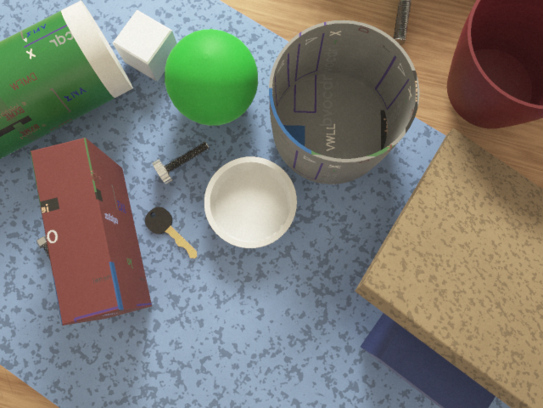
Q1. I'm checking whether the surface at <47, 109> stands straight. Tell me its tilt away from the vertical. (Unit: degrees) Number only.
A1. 26

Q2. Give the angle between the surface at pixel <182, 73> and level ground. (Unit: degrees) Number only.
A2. 34

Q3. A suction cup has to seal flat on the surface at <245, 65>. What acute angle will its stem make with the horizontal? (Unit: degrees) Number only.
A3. 39

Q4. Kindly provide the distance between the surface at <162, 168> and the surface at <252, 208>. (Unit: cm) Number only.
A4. 7.2

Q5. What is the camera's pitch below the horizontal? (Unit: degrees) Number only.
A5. 80

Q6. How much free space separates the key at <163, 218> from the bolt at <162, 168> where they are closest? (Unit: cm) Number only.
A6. 1.7

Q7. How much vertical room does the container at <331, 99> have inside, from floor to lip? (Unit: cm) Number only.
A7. 6.8

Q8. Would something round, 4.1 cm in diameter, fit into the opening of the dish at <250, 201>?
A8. Yes.

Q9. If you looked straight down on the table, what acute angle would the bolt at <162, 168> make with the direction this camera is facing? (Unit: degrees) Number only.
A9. 58

